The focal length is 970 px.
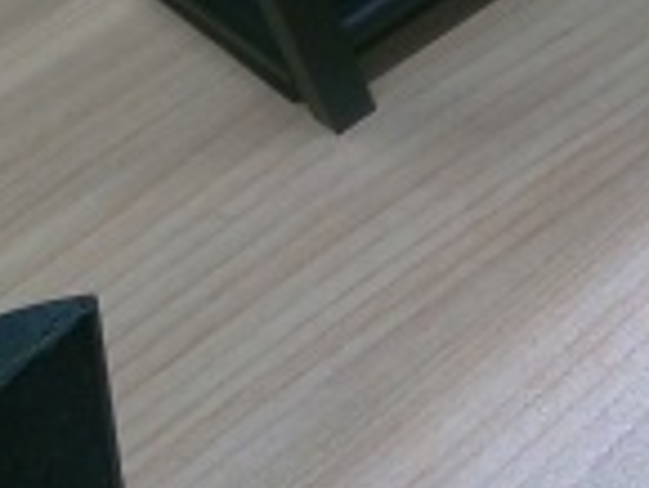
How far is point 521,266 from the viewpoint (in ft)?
0.483

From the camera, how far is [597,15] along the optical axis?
0.184 metres

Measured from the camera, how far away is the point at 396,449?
132mm

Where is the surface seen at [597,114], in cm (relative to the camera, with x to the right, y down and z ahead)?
(4.8, -2.3, 16.5)

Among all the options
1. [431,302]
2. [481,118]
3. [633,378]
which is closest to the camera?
[633,378]

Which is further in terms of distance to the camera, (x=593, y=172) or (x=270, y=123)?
(x=270, y=123)

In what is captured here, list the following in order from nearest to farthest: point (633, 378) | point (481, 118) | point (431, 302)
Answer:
point (633, 378), point (431, 302), point (481, 118)

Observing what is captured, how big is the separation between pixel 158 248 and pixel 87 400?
9.3 centimetres

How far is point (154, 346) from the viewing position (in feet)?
0.528

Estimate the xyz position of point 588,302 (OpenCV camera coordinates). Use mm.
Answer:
(39, 9, 138)

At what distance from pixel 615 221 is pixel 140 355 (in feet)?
0.257

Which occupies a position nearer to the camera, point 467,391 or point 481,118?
point 467,391

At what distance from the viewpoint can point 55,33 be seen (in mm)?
242

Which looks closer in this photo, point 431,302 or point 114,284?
point 431,302

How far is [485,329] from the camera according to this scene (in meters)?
0.141

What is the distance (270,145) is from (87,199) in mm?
36

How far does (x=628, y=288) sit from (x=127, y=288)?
0.085m

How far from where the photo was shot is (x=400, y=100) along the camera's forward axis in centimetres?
18.4

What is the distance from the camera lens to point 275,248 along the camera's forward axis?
6.60 inches

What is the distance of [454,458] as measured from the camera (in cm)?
12.8

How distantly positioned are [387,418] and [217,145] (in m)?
0.077

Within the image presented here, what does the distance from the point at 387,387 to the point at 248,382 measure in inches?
0.89

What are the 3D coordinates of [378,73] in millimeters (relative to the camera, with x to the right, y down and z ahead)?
(11, -33, 192)
